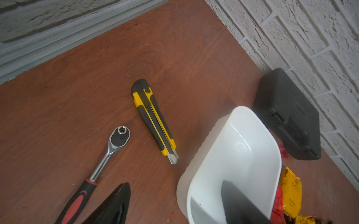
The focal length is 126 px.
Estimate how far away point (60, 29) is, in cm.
22.4
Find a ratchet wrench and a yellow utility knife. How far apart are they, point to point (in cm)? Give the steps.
Ratchet wrench: pixel (104, 160), depth: about 19.2 cm
Yellow utility knife: pixel (154, 119), depth: about 23.7 cm
Gap in the image plane: about 8.7 cm
Depth gap = 23.7 - 19.2 = 4.5 cm
Straight-line distance = sqrt(gap in the image plane^2 + depth gap^2) = sqrt(8.7^2 + 4.5^2) = 9.8 cm
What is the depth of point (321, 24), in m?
0.353
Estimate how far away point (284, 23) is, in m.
0.394
